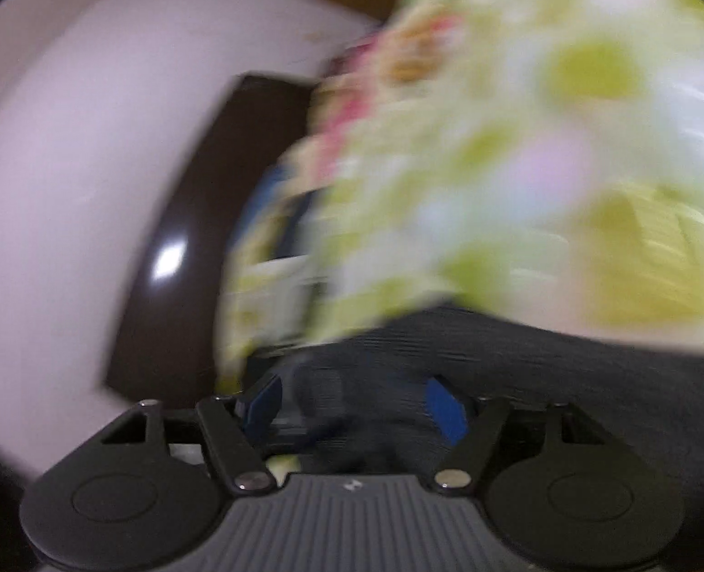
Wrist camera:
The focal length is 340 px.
The spot at pixel (539, 226) closer than 0.08 m to the lens? -> No
How far off is the spot at pixel (628, 301) from whoever took this picture? -> Approximately 0.105 m
Find out if the spot at pixel (602, 438) is farther than 0.14 m from the camera -> No
Which is farther from the spot the photo was taken from, the spot at pixel (204, 515) or the spot at pixel (323, 96)? -> The spot at pixel (323, 96)
Where along the depth axis is the spot at pixel (223, 321), counting from the camera? -> Approximately 1.179 m
Need depth of the spot at pixel (243, 55) from the camera. -> Approximately 1.498 m
The spot at pixel (602, 438) from the spot at pixel (204, 515), distance? -> Approximately 0.086 m
